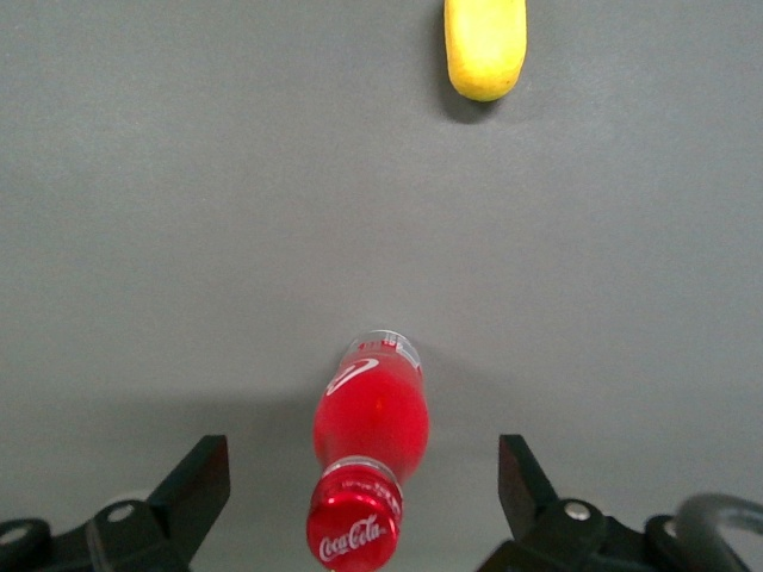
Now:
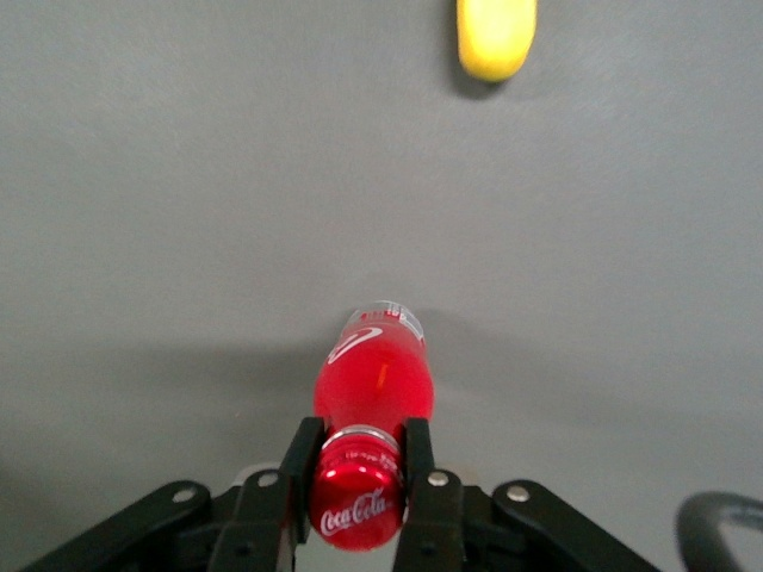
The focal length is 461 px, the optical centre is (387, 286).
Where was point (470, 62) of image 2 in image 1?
[460, 82]
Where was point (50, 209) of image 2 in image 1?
[13, 247]
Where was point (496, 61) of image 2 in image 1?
[488, 79]
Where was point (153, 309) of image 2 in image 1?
[123, 353]
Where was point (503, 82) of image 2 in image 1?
[496, 103]
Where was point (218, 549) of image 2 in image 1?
on the gripper
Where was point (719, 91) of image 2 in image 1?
[721, 108]
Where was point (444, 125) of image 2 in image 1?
[435, 150]
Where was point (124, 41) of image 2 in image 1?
[97, 70]
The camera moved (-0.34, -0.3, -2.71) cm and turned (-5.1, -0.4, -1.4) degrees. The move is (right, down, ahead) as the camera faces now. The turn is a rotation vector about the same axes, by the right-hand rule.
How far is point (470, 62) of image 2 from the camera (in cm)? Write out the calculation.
Same point in image 1: (460, 82)
Lens distortion: small
Without the rotation = (460, 82) rotated by (5.1, 0.4, 1.4) degrees = (472, 33)
Shift in y = 33 − 62 = -29 px
Pixels from centre = 33 − 286 = -253 px
Depth = (focal length × move down − pixels from centre × move ahead) / shift = (461 × (-0.3) − (-253) × (-2.71)) / (-29) = (-138.3 − 685.63) / (-29) = -823.93 / (-29) = 28.4 cm
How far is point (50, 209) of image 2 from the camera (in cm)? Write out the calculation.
Same point in image 1: (13, 247)
Lens distortion: small
Without the rotation = (13, 247) rotated by (5.1, 0.4, 1.4) degrees = (15, 196)
Shift in x = 15 − 50 = -35 px
Pixels from centre = 15 − 387 = -372 px
Depth = (focal length × move right − pixels from centre × move ahead) / shift = (461 × (-0.34) − (-372) × (-2.71)) / (-35) = (-156.74 − 1008.12) / (-35) = -1164.86 / (-35) = 33.3 cm
